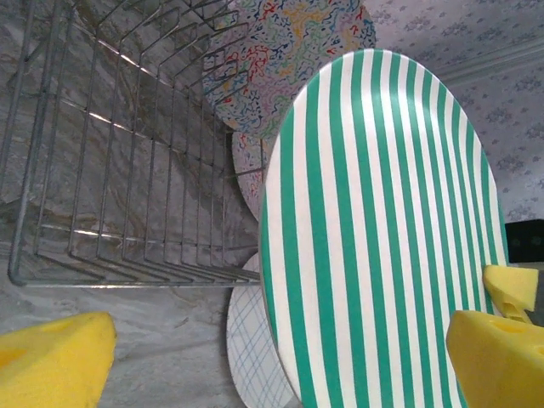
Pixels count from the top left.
Estimate depth: pixel column 411, row 151. 21.7 cm.
Please compare pixel column 358, row 222 and pixel column 36, row 304 and say which is nearer to the camera. Pixel column 358, row 222.
Can you tell how far pixel column 425, row 331 is from the camera? 20.4 cm.
Which one is farther, camera-wise: pixel column 44, row 149 or pixel column 457, row 273? Pixel column 44, row 149.
